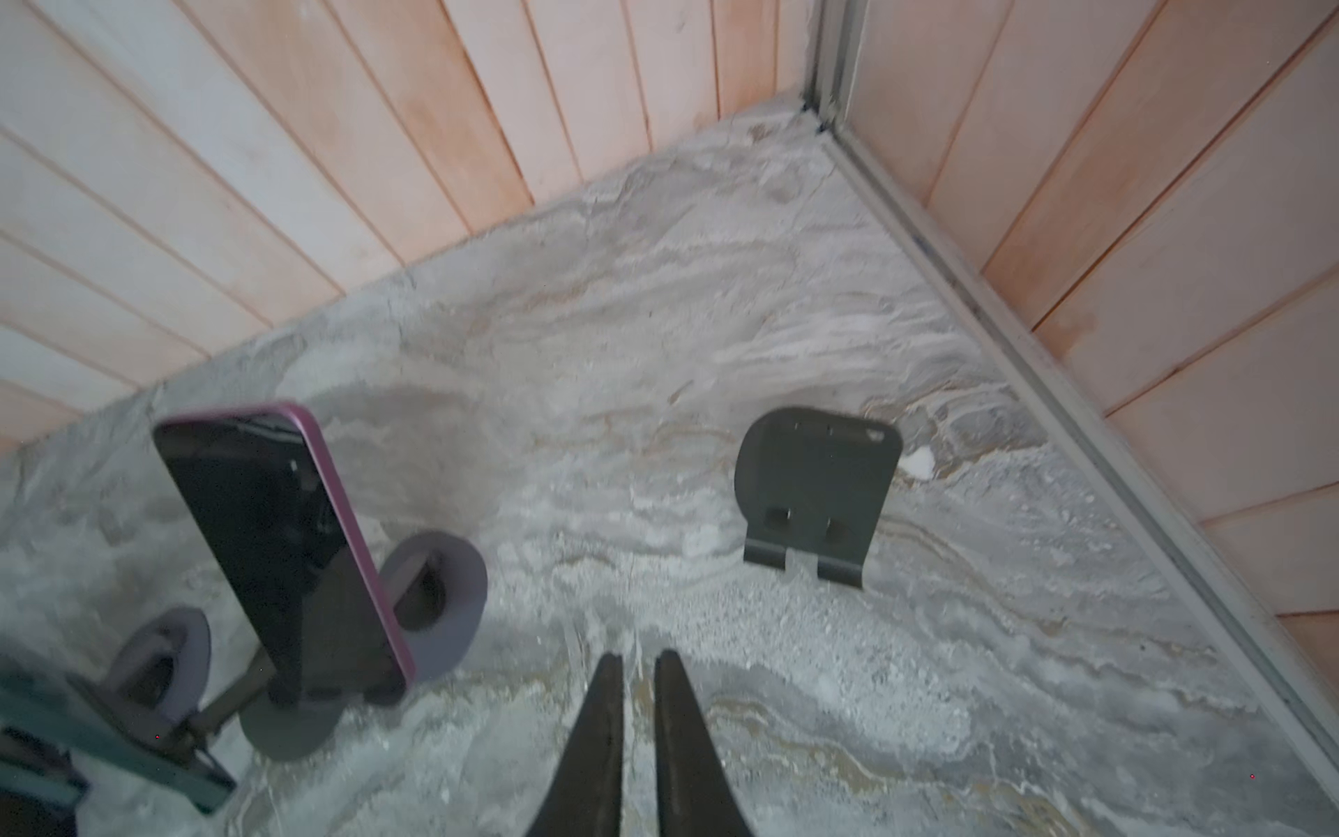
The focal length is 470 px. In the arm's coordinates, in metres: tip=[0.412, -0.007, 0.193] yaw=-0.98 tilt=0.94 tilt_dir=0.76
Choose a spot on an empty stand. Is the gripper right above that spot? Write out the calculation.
Empty stand: pixel (811, 485)
Going straight down, the gripper lands at: (709, 662)
Error right in the image ≈ 0.058 m
Error up in the image ≈ 0.071 m
Image right, in the arm's axes = (cos(yaw), sin(yaw)) = (cos(-0.98), sin(-0.98)) = (0.557, -0.830)
Image up, in the arm's axes = (-sin(yaw), cos(yaw)) = (0.830, 0.557)
Move = error right · image right + error up · image up = 0.058 · (0.557, -0.830) + 0.071 · (0.830, 0.557) = (0.091, -0.009) m
Target = tip + move = (0.412, -0.007) + (0.091, -0.009) = (0.503, -0.016) m
Length of the move = √(0.091² + (-0.009)²) = 0.091 m
Lined up (within 0.02 m)? 0.091 ≥ 0.02, so no
